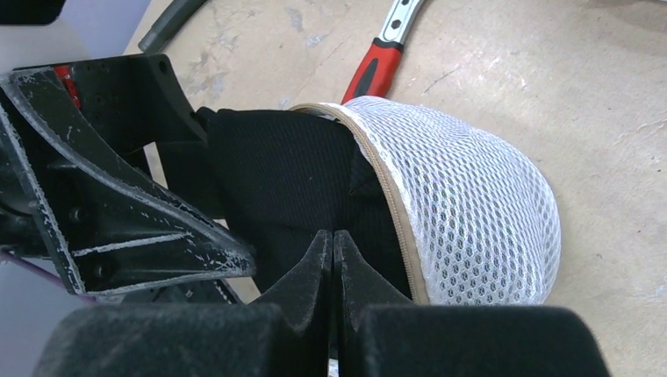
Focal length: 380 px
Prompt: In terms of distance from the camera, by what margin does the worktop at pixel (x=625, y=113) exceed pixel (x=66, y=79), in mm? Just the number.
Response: 69

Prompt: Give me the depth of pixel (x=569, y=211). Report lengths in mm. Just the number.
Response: 247

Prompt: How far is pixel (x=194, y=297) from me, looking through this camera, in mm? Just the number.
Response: 397

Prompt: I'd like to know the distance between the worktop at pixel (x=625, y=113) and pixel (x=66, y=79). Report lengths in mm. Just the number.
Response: 314

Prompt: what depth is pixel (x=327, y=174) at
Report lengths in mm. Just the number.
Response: 158

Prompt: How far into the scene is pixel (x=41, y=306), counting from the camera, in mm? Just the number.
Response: 561

